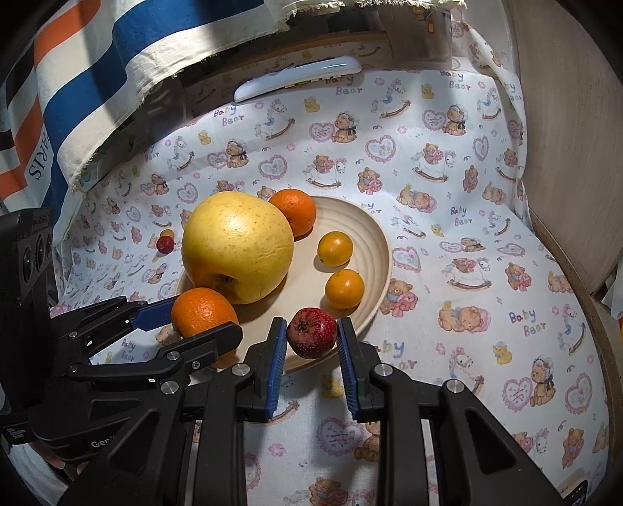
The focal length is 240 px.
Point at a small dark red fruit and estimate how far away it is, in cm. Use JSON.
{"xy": [312, 329], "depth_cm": 10.9}
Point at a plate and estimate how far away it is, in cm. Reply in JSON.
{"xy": [301, 289], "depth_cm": 19.6}
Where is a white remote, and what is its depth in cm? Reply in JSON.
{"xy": [334, 67], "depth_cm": 17.3}
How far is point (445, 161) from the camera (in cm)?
22.1
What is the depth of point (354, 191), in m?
0.28
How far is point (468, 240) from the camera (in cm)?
23.1
